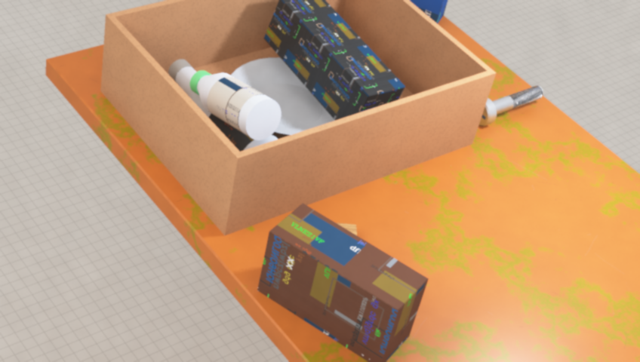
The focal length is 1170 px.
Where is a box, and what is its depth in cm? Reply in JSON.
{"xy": [330, 58], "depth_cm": 150.7}
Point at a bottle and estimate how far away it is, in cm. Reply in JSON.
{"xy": [237, 103], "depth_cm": 137.0}
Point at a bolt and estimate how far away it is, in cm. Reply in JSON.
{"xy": [509, 103], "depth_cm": 162.8}
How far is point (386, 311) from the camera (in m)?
1.207
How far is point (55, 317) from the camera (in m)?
2.238
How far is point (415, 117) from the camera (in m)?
1.458
